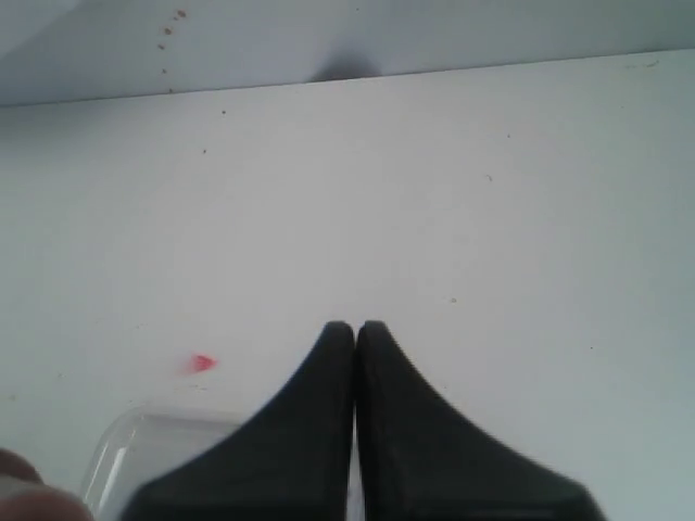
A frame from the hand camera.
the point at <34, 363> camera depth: 43 centimeters.
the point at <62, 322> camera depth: 45 centimeters.
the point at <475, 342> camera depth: 35 centimeters.
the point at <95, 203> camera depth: 52 centimeters.
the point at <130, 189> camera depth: 52 centimeters.
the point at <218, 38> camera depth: 50 centimeters.
